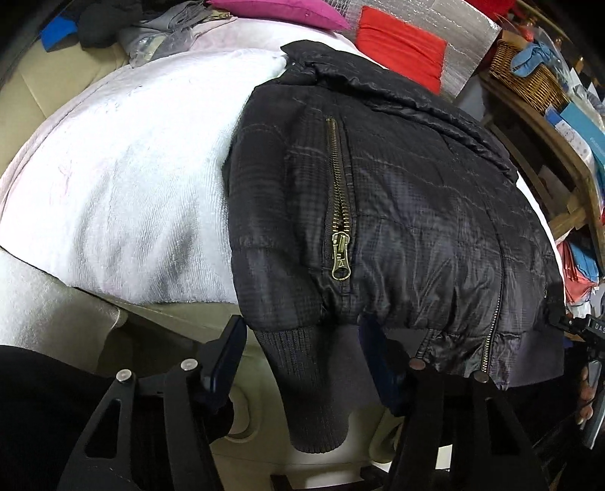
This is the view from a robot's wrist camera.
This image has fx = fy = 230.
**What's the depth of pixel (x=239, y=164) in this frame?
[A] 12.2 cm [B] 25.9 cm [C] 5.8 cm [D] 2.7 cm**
[A]

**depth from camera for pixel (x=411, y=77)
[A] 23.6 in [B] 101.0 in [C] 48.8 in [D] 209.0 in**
[A]

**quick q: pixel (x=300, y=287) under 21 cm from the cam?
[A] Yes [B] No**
[A]

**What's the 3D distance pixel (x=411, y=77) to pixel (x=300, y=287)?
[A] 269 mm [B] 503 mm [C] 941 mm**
[C]

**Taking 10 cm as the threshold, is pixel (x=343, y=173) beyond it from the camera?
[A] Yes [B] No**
[A]

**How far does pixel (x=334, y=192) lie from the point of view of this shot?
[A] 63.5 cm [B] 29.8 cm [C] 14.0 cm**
[C]

